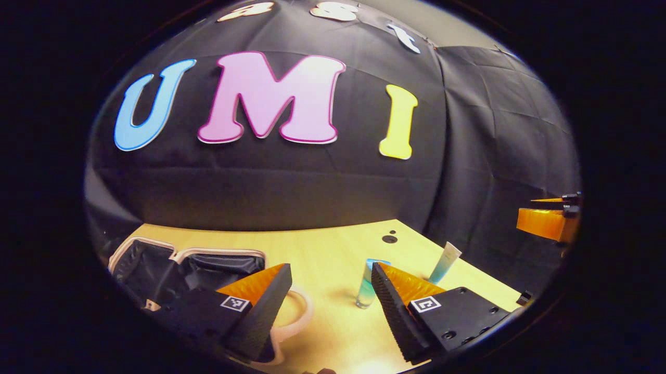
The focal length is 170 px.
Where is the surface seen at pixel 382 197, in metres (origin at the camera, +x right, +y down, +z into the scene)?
(0.180, 0.030, 0.582)

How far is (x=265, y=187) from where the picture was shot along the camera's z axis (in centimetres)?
42.5

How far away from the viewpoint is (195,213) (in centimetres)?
38.5

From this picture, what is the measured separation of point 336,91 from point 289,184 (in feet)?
1.052

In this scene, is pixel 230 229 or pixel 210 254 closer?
pixel 210 254

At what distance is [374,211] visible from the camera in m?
0.599

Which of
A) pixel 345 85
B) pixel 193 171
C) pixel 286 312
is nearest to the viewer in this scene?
pixel 286 312

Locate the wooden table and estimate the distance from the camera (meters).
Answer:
[322,244], 0.478 meters

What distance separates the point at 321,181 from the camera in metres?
0.474

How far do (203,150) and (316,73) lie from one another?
367 millimetres

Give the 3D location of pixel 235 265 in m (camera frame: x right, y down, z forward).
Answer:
(-0.210, 0.184, 0.280)

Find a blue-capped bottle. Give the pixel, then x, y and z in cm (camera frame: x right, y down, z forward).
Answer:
(366,285), at (5.3, 17.5, 22.3)

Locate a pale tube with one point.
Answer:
[445, 262]

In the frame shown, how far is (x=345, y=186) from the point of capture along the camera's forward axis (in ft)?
1.670

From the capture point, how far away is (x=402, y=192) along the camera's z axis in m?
0.603

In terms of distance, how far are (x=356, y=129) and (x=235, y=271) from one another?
50.9 cm

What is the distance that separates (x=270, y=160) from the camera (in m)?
0.395

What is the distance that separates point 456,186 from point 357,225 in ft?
1.627

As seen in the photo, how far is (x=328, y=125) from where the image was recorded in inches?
15.98

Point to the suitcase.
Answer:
(156, 259)

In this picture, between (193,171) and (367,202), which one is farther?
(367,202)
